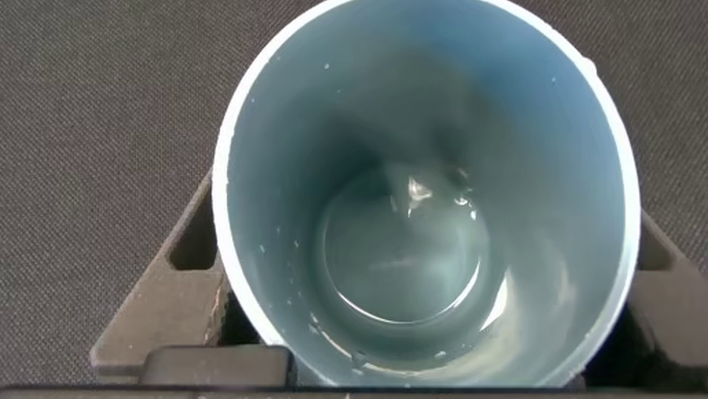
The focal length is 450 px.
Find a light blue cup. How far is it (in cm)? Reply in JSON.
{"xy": [428, 202], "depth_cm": 14.2}
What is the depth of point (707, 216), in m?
0.156
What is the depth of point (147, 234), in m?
0.177
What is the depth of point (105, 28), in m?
0.208
